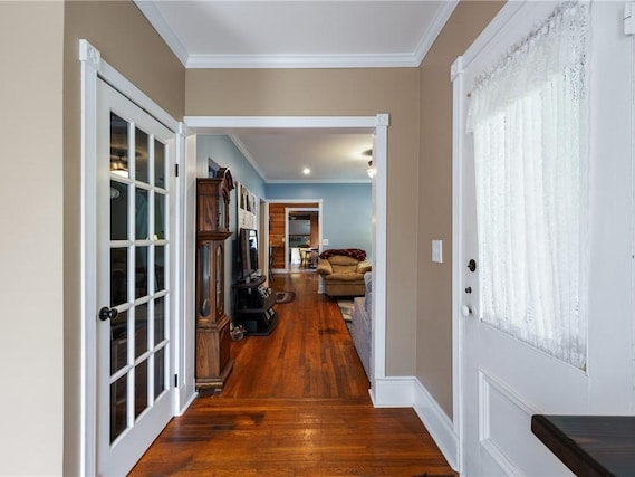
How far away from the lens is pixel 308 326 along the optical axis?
3955 mm

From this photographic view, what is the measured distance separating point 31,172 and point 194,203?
1.15 meters

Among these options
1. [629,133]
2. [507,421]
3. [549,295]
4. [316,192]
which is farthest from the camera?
[316,192]

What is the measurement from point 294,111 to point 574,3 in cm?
155

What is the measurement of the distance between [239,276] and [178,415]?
2.10 m

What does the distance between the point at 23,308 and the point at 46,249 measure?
9.0 inches

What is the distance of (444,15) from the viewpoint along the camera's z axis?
1.61m

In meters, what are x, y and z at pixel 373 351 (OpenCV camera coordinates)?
(0.41, 0.83, 2.12)

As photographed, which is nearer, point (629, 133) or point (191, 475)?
point (629, 133)

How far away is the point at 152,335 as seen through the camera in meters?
1.67

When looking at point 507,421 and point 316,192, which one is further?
point 316,192

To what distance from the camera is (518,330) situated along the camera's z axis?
1.04 metres

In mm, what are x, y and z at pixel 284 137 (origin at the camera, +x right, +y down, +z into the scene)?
(-466, -1383, 3949)

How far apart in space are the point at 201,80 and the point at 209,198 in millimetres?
844

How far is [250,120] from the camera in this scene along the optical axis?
80.7 inches

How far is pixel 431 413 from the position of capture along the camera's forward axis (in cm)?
178

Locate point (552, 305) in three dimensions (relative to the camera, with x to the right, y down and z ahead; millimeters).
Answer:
(727, 207, 902)

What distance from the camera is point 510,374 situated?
1.08 metres

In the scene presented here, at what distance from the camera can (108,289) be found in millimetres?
1272

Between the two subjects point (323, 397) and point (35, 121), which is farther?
point (323, 397)

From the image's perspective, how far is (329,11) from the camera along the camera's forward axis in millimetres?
1624

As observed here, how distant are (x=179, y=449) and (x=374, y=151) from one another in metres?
2.25

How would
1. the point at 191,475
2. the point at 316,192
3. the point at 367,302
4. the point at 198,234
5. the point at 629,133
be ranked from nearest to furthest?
the point at 629,133
the point at 191,475
the point at 198,234
the point at 367,302
the point at 316,192
